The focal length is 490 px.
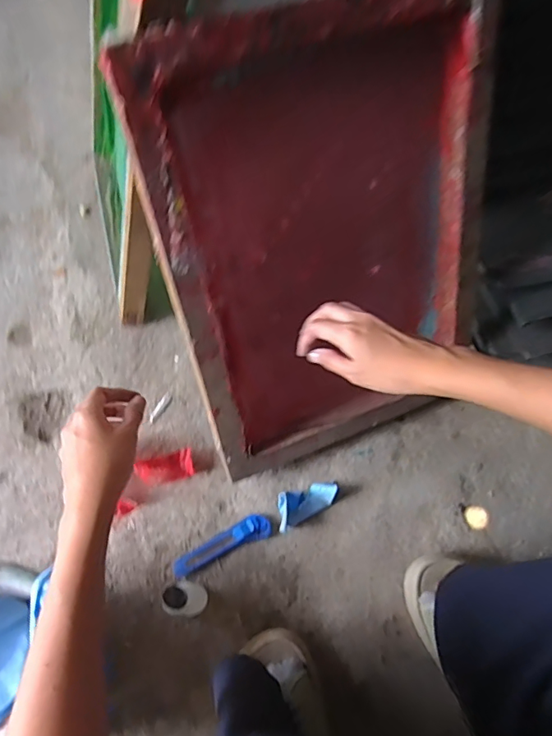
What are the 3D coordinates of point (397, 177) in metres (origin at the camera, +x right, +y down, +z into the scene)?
(0.128, -0.202, 0.552)

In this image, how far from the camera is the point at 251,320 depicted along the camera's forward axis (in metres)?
0.564

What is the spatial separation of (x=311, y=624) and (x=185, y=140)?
549 millimetres

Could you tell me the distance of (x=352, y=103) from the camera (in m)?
0.486

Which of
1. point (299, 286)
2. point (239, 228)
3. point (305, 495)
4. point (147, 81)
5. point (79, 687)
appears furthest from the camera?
point (305, 495)

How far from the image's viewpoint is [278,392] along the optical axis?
2.019 ft

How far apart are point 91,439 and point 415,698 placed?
48.3 centimetres

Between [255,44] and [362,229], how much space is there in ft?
0.724

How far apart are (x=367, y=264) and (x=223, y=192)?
20.2 cm

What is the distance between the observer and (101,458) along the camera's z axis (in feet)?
1.153

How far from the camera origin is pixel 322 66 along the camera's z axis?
45.6 cm

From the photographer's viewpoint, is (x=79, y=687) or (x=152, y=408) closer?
(x=79, y=687)

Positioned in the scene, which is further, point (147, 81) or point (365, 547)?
point (365, 547)

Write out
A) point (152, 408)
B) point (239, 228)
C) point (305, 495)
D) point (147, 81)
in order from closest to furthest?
point (147, 81), point (239, 228), point (305, 495), point (152, 408)

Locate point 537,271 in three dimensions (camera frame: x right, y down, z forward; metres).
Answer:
(0.349, -0.127, 0.694)

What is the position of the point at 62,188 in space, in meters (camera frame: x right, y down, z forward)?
(-0.387, -0.322, 0.882)

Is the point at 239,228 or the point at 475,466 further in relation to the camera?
the point at 475,466

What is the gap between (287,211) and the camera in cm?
52.2

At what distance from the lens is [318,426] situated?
648 mm

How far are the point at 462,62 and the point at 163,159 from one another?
1.002 ft

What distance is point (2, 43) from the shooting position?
1.051 meters

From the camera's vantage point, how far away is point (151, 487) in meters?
0.644

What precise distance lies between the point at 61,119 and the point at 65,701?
100.7 cm
